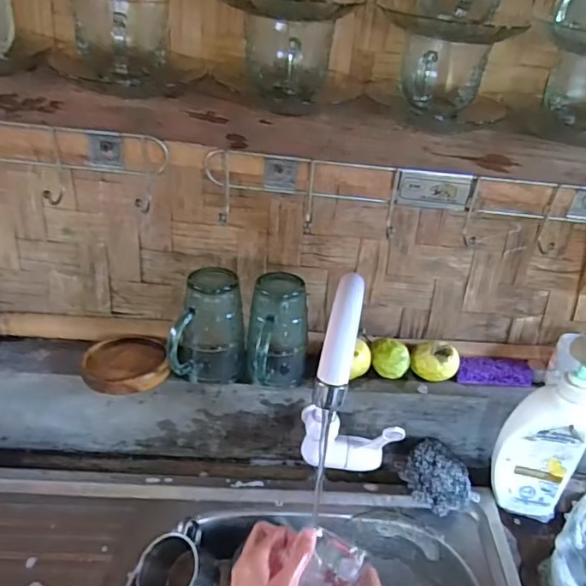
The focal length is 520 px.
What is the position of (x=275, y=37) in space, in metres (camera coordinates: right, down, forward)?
(-0.015, -0.235, 0.481)

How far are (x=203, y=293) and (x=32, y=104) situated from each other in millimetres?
245

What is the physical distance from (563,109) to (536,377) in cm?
33.7

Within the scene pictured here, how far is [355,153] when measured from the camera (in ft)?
1.377

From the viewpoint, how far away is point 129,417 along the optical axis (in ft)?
2.183

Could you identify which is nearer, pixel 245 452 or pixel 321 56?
pixel 321 56

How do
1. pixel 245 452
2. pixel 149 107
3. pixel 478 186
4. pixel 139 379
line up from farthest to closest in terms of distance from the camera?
1. pixel 245 452
2. pixel 139 379
3. pixel 149 107
4. pixel 478 186

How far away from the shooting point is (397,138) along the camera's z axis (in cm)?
45.2

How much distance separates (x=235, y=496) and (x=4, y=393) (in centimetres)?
30.6

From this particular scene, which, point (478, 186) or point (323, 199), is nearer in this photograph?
point (478, 186)

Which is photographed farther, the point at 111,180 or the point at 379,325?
the point at 379,325

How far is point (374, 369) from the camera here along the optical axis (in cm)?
65.1

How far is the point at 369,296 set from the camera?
0.673m

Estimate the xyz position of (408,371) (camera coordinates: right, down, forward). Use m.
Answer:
(0.145, 0.099, 0.649)

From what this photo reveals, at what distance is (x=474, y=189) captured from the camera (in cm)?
40.4

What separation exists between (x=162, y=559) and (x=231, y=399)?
7.55 inches

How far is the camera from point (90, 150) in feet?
1.342

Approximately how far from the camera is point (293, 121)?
46.2 cm

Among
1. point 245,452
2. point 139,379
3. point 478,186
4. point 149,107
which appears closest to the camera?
point 478,186

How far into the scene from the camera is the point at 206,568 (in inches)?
23.43

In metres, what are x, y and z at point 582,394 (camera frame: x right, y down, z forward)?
(0.307, 0.108, 0.536)

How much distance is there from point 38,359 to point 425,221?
0.497 m

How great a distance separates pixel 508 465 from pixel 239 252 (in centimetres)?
41.3
